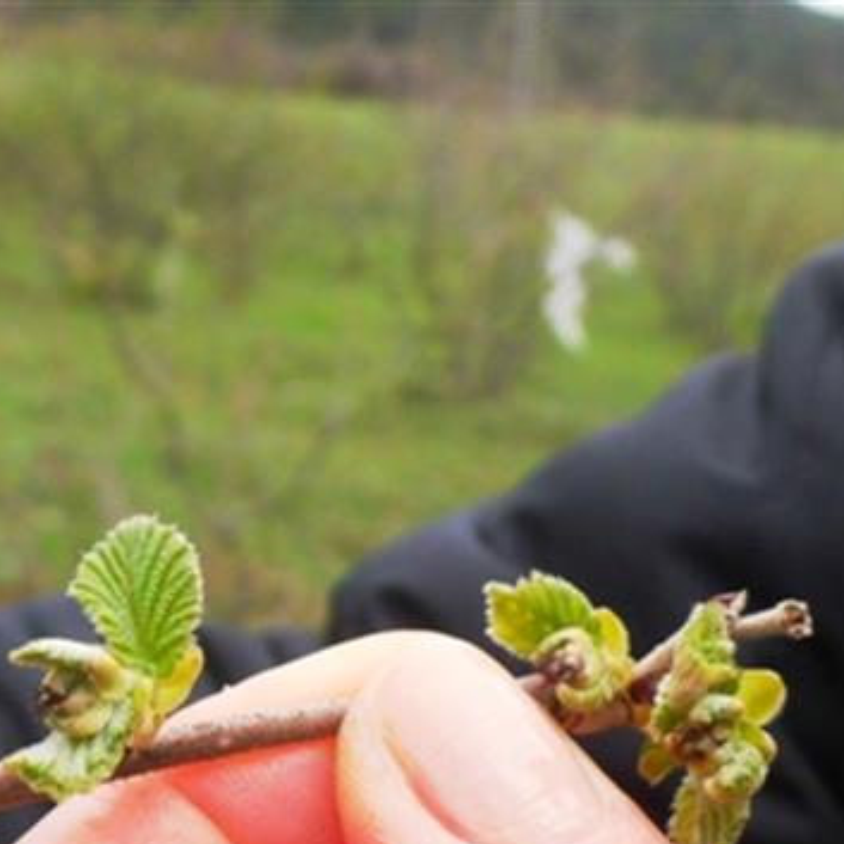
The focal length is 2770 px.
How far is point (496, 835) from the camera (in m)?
0.226
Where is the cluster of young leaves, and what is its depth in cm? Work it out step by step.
Position in the image: (670, 716)
Opposite edges: (515, 582), (756, 792)
Span in the image = √((756 - 515)² + (792 - 582)²) = 320 px
Actual span ≈ 2.6 cm
Depth = focal length × actual span / span in the image = 2770 × 2.6 / 320 = 22.5 cm
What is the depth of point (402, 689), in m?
0.233
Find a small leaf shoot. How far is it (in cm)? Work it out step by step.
Position in the image: (125, 663)
Opposite edges: (53, 799), (173, 527)
Span in the image = √((173 - 53)² + (799 - 527)²) = 297 px
Actual span ≈ 2.4 cm
Depth = focal length × actual span / span in the image = 2770 × 2.4 / 297 = 22.4 cm
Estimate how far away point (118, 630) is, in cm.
22.0
